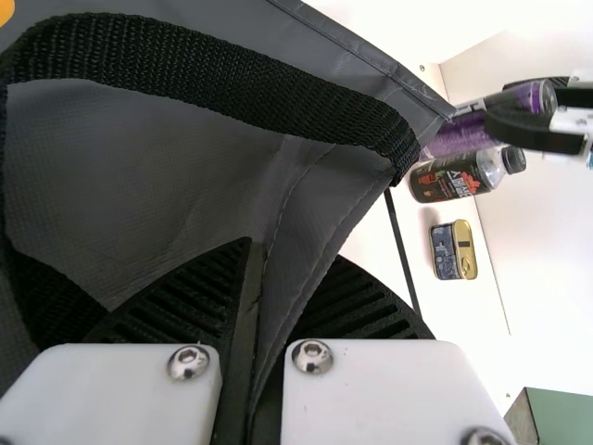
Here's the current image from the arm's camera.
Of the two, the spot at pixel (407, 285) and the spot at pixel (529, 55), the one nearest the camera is the spot at pixel (407, 285).
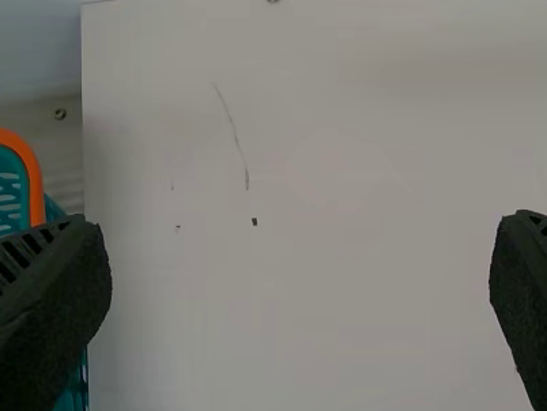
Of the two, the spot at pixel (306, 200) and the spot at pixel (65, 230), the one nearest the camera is the spot at pixel (65, 230).
